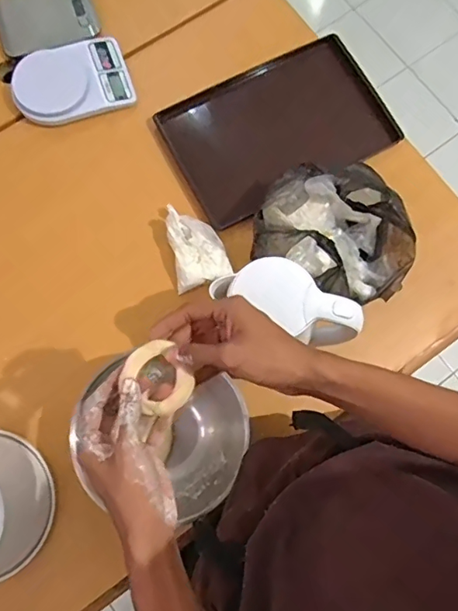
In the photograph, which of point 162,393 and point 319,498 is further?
point 162,393

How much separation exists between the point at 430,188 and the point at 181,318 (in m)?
0.587

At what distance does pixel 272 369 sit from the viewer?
426 mm

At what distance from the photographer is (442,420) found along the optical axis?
0.413 metres

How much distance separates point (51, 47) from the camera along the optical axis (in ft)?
2.851

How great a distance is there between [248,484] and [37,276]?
0.507 m

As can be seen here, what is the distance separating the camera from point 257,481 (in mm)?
534

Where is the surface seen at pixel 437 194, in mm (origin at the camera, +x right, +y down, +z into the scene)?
(350, -186, 860)

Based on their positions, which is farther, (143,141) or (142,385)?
(143,141)

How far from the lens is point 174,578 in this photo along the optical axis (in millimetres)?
388

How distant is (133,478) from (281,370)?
15.2cm

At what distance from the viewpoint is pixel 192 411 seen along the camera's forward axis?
0.744m

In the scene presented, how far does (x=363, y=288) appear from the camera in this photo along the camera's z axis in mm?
765

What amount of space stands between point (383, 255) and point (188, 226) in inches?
12.10

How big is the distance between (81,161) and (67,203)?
2.95 inches

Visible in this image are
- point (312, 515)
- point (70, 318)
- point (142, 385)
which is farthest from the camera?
point (70, 318)

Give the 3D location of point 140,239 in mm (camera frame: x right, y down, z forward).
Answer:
(-151, -111, 844)

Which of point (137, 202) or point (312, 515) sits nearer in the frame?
point (312, 515)

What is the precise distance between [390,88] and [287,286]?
5.112ft

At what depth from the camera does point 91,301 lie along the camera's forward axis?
2.704ft

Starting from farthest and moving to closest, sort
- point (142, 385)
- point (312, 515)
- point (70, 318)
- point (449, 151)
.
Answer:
point (449, 151) → point (70, 318) → point (142, 385) → point (312, 515)

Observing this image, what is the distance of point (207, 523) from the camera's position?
24.63 inches

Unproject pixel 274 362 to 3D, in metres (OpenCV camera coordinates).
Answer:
(0.039, 0.049, 0.427)
